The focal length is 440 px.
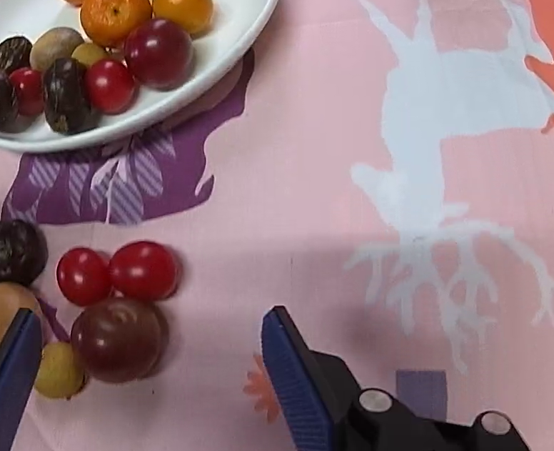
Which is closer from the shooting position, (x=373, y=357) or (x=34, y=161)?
(x=373, y=357)

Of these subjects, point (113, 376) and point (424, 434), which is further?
point (113, 376)

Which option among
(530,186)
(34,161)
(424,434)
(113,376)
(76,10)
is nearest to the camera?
(424,434)

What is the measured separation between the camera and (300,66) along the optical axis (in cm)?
24.7

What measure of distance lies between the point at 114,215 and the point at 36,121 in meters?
0.099

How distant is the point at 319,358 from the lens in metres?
0.102

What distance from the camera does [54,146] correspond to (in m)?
0.208

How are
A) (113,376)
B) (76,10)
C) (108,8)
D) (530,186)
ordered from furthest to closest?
(76,10) > (108,8) > (530,186) > (113,376)

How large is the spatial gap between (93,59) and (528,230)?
0.262 meters

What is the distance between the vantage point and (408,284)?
194 mm

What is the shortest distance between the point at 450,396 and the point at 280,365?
4.20 inches

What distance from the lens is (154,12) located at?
0.241 metres

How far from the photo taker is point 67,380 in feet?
0.582

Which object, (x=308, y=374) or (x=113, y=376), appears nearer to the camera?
(x=308, y=374)

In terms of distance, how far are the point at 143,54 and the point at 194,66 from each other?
0.037 metres

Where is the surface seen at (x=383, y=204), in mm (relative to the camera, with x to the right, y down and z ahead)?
(52, -10, 210)

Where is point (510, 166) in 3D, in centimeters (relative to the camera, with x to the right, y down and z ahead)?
(12.2, -2.7, 20.2)

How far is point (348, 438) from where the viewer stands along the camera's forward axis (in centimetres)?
7.8

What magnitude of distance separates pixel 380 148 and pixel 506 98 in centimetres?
8.3

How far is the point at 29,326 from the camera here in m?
0.099

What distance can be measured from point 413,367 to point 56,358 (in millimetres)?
162

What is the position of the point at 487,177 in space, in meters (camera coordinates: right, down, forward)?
(0.108, -0.022, 0.203)

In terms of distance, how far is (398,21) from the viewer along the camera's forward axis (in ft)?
0.808
